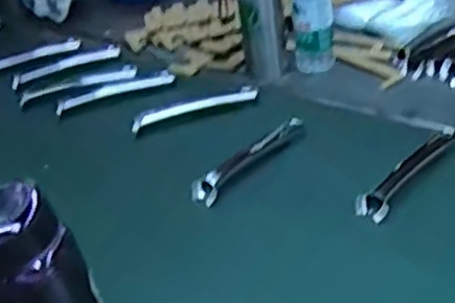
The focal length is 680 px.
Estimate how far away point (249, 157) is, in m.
0.896
